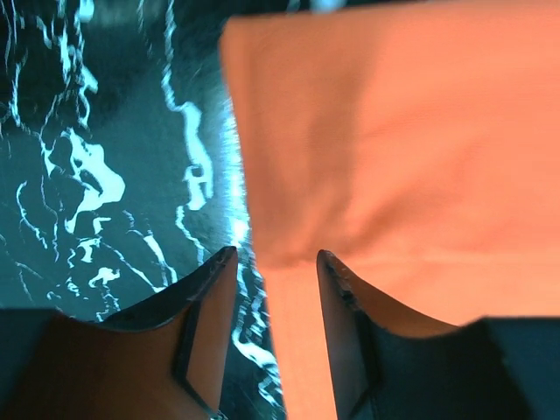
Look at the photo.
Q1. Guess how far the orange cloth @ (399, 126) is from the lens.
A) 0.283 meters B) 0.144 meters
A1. B

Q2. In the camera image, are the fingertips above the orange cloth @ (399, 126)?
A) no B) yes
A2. A

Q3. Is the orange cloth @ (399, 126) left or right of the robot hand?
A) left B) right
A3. B

